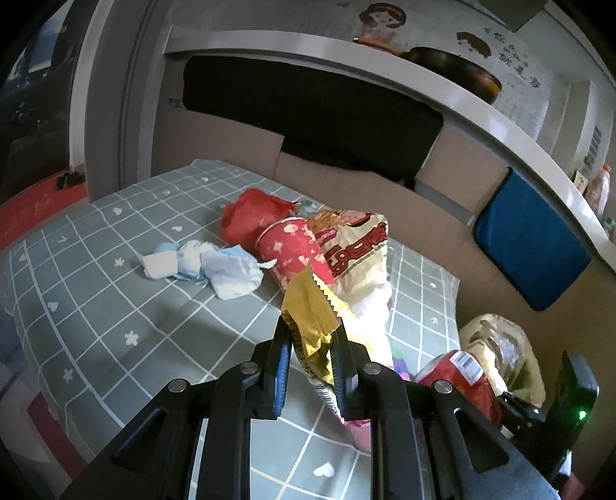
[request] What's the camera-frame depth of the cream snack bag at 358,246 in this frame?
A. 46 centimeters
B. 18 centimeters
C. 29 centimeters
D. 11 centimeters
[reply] C.
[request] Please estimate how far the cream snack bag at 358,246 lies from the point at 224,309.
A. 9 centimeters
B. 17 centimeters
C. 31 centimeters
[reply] B.
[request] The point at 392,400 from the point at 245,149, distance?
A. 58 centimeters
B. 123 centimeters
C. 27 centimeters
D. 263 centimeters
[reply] A.
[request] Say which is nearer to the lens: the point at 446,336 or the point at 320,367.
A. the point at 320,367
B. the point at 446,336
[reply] A.
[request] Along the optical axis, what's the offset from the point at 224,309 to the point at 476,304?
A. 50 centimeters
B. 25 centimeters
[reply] B.
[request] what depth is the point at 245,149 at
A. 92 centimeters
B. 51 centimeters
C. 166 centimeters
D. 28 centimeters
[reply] B.
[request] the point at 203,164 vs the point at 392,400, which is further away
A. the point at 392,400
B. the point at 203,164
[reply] B.
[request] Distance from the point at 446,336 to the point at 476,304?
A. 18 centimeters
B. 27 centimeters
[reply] B.
